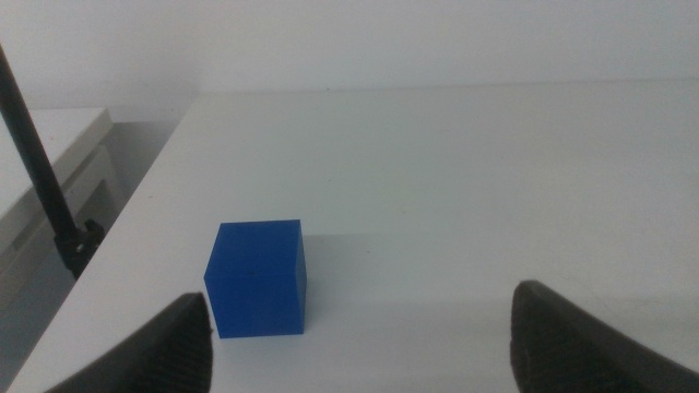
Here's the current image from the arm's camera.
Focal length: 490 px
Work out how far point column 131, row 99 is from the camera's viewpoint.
61.9 cm.
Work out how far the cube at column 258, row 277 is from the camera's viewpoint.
26.8 cm.
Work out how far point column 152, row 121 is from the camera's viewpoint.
63.4 cm.
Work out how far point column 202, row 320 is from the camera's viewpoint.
11.1 cm.
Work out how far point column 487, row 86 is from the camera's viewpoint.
60.6 cm.
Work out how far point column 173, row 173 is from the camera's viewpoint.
46.6 cm.
